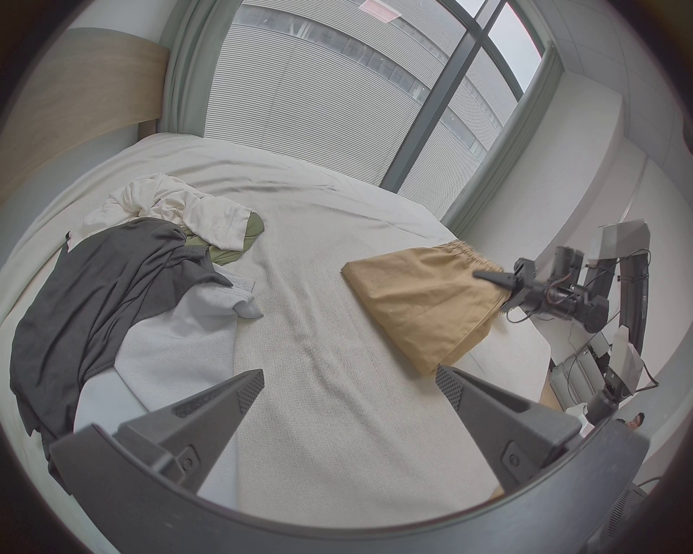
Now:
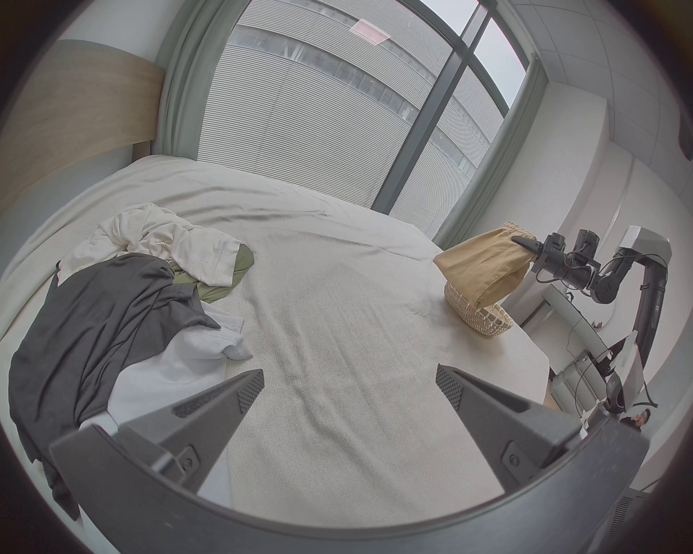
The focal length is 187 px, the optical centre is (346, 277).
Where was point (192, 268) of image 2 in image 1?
[204, 232]
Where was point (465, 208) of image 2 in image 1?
[474, 190]
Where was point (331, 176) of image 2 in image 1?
[340, 153]
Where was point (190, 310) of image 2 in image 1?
[202, 269]
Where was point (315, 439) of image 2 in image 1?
[323, 397]
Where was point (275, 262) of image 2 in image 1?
[285, 230]
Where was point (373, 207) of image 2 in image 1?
[381, 184]
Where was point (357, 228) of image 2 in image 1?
[366, 203]
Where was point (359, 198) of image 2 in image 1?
[368, 176]
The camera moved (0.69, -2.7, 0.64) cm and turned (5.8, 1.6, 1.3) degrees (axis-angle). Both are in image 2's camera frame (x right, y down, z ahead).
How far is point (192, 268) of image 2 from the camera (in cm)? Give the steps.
In image 1: (204, 232)
Lens distortion: too large to triangulate
Depth by eye ≈ 24.2 cm
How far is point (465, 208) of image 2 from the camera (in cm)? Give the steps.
In image 1: (474, 190)
Lens distortion: too large to triangulate
Depth by eye ≈ 154.9 cm
